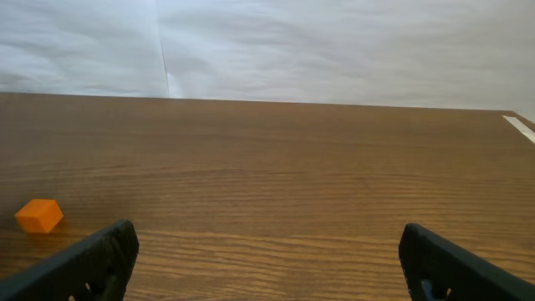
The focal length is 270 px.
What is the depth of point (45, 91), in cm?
63.7
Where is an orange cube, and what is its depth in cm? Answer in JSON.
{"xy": [38, 215], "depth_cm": 29.3}
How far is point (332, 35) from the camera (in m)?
0.553
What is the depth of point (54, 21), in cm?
55.1
